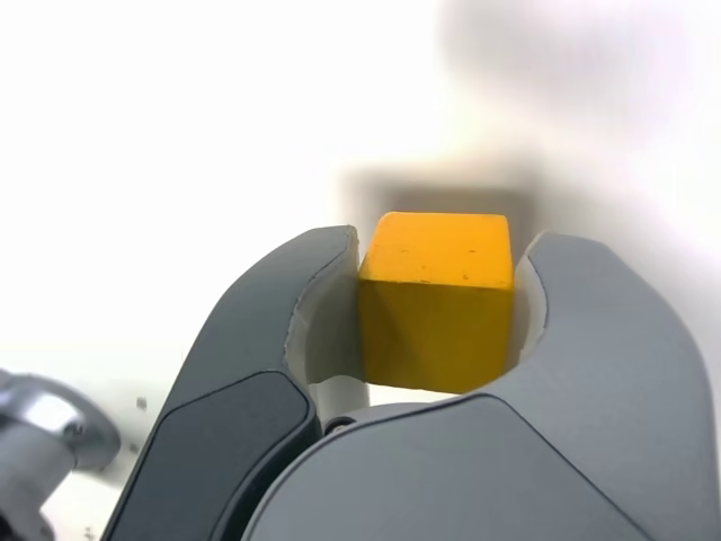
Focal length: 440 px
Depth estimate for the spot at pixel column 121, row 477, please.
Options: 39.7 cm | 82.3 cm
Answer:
39.7 cm
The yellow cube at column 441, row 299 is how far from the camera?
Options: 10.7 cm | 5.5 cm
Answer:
10.7 cm
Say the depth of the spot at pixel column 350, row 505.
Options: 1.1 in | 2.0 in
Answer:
2.0 in
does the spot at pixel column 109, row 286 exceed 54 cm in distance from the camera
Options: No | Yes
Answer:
No
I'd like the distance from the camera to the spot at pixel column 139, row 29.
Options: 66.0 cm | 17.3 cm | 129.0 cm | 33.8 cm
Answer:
17.3 cm
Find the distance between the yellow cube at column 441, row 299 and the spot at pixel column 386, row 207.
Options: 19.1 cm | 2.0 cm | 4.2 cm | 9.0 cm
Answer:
9.0 cm
